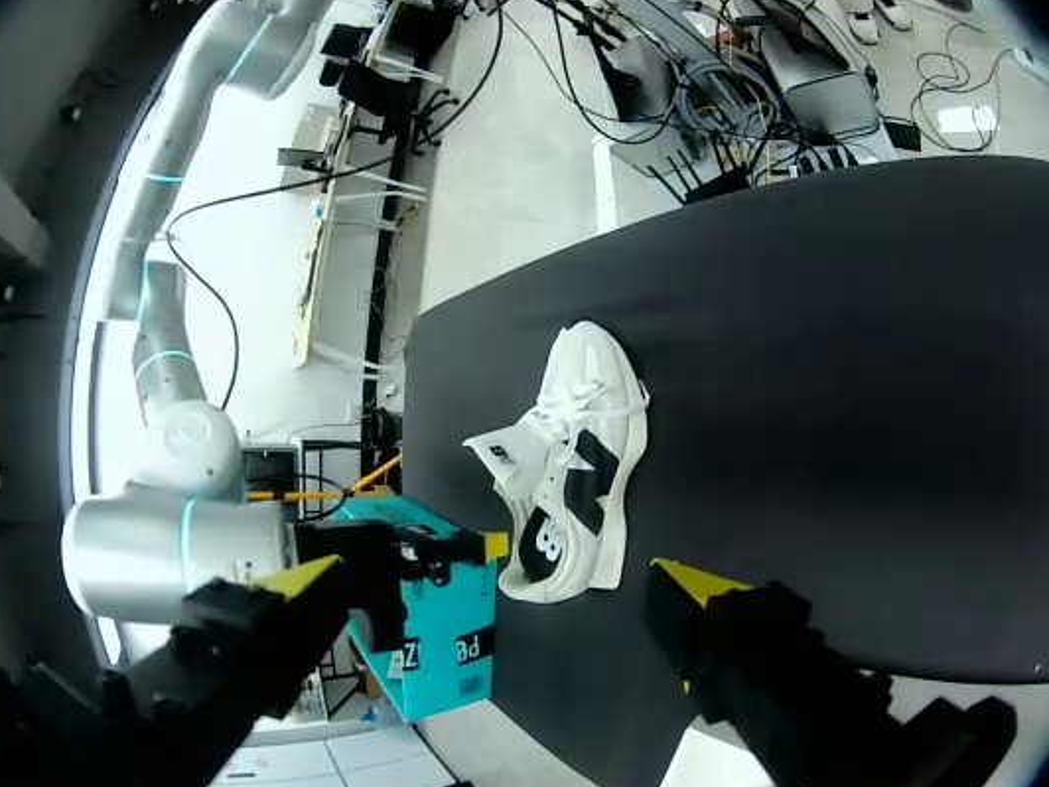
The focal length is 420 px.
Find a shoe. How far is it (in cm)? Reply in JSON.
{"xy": [564, 466], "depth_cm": 37.0}
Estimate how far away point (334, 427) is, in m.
3.25
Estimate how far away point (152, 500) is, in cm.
22.7
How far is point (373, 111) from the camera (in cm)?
242.8
